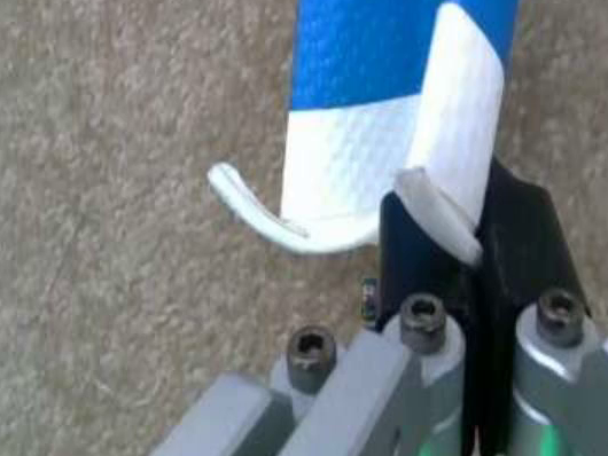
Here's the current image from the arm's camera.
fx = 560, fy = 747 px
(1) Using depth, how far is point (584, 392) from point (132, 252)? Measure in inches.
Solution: 6.4 inches
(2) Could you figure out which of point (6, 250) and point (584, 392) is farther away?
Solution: point (6, 250)
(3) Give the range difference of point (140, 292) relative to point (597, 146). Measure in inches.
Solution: 2.4 inches
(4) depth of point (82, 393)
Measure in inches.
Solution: 8.5 inches
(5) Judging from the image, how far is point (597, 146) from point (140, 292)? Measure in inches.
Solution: 6.1 inches
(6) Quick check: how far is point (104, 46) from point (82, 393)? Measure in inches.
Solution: 3.7 inches
